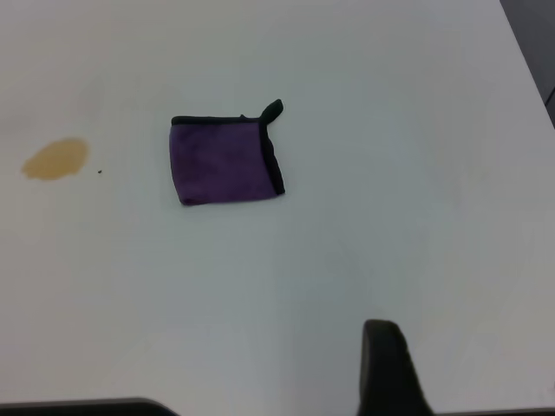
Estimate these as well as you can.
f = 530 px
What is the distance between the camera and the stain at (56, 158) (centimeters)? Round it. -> 59 cm
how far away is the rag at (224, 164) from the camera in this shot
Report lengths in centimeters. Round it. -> 58 cm
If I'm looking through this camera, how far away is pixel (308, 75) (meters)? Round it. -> 0.66 m
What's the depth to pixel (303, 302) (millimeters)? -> 501 mm
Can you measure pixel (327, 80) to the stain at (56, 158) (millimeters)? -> 332 mm
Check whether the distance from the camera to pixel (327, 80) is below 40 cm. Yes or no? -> no
